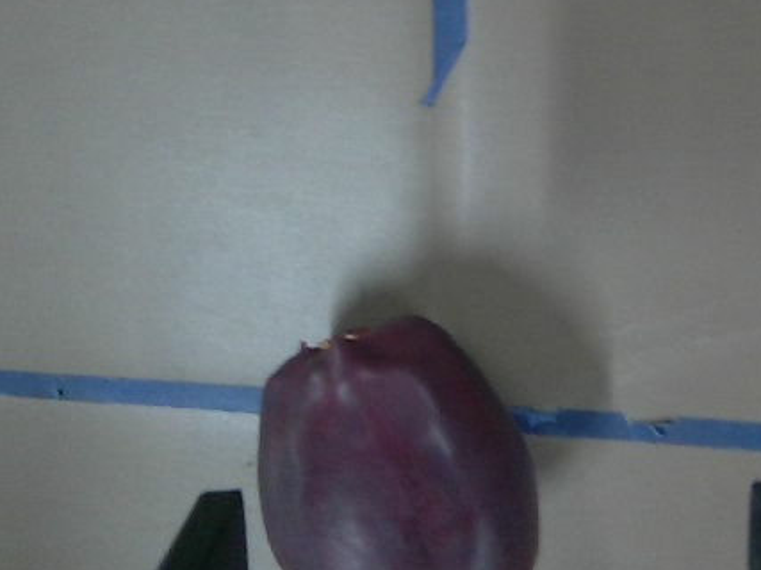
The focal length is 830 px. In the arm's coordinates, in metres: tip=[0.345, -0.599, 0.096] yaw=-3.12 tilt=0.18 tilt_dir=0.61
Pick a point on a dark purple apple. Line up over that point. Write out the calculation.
Dark purple apple: at (394, 460)
Where the gripper would land: (516, 328)
Error right in the image ≈ -0.028 m
Error up in the image ≈ -0.018 m
Image right, in the arm's axes = (cos(yaw), sin(yaw)) = (cos(-3.12), sin(-3.12)) = (-1.000, -0.022)
Image up, in the arm's axes = (-sin(yaw), cos(yaw)) = (0.022, -1.000)
Move = error right · image right + error up · image up = -0.028 · (-1.000, -0.022) + (-0.018) · (0.022, -1.000) = (0.028, 0.019) m
New position = tip + move = (0.345, -0.599) + (0.028, 0.019) = (0.373, -0.580) m
Distance to move = √(0.028² + 0.019²) = 0.034 m
Lined up before moving (within 0.02 m)? 0.034 ≥ 0.02, so no
